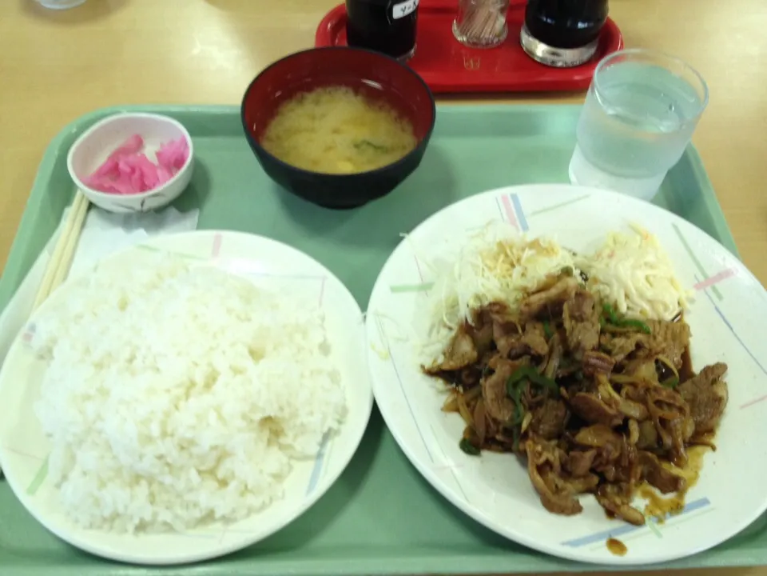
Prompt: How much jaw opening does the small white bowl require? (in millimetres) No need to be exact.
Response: 86

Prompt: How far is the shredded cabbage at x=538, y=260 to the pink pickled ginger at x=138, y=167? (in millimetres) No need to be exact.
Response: 272

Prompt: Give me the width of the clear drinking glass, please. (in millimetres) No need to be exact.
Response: 74

